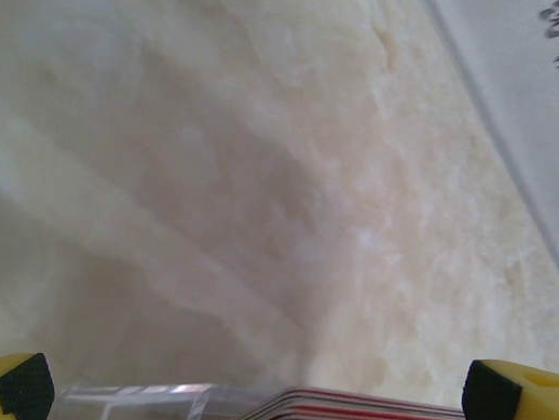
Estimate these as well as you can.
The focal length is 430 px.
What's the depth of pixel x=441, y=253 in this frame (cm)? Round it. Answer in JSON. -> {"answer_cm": 26}
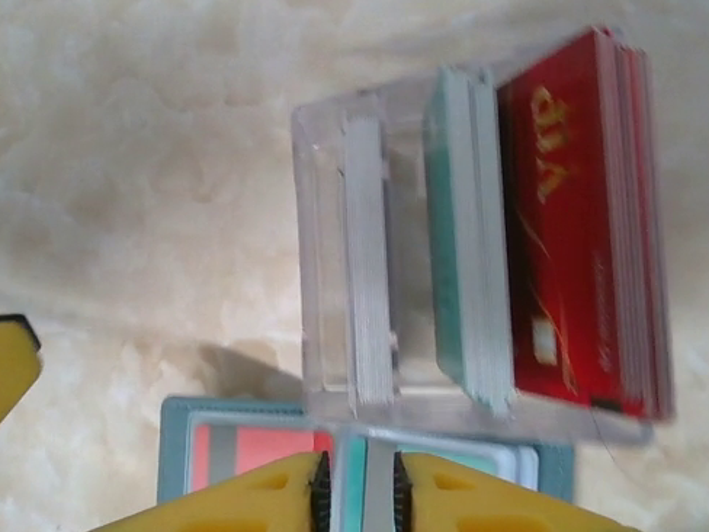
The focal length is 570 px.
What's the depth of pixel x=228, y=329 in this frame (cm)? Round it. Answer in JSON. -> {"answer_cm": 25}
